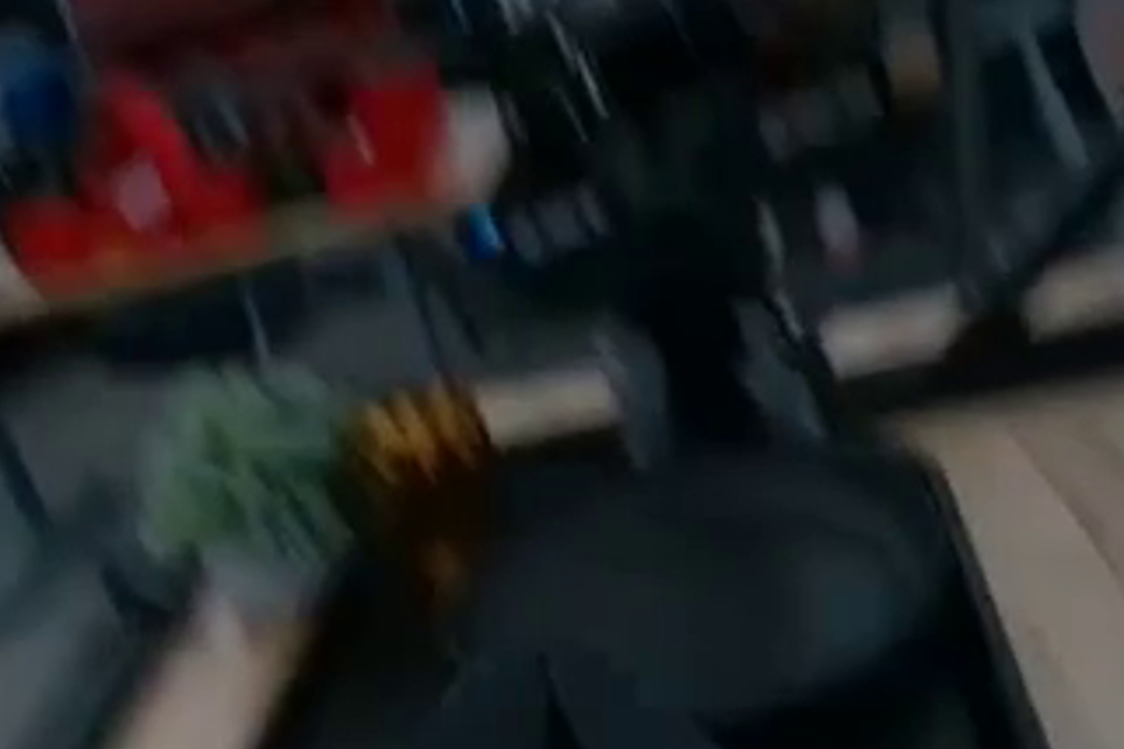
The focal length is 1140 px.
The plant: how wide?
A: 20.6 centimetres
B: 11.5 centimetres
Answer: B
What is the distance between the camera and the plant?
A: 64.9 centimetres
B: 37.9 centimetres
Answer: A
